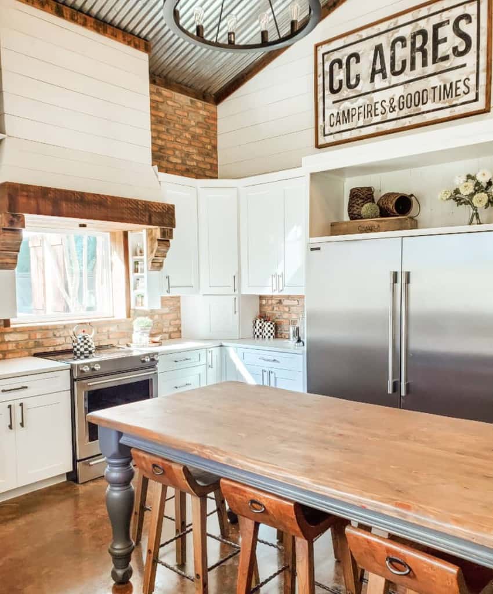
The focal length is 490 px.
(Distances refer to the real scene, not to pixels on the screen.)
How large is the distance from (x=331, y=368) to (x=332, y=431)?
197 cm

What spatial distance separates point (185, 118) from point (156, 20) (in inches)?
46.1

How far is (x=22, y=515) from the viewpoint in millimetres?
3357

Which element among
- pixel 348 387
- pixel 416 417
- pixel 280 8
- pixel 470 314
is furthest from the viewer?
pixel 280 8

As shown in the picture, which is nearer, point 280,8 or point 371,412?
point 371,412

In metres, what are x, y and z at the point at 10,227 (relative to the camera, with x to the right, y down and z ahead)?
(-1.68, -0.49, 3.50)

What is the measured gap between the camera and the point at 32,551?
2.90m

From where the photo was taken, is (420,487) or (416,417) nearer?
(420,487)

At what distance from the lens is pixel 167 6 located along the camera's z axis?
6.70ft

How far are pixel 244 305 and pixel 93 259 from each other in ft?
5.27

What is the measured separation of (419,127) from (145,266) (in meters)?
2.71

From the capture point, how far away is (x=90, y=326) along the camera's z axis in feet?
14.8

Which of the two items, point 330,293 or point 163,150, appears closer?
point 330,293

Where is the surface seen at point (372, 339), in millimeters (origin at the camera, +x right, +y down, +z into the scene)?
(957, 325, 3744)

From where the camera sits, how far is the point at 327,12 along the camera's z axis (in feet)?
15.3

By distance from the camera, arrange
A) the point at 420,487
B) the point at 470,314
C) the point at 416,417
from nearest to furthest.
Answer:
1. the point at 420,487
2. the point at 416,417
3. the point at 470,314

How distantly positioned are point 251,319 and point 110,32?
9.90 feet

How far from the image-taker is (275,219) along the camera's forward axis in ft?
15.8

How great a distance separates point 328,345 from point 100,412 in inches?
83.7

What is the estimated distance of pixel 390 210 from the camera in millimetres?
4020

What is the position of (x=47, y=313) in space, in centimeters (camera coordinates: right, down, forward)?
(-182, 15, 448)

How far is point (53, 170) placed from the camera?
3.78 metres

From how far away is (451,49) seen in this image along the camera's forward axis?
3.89 meters
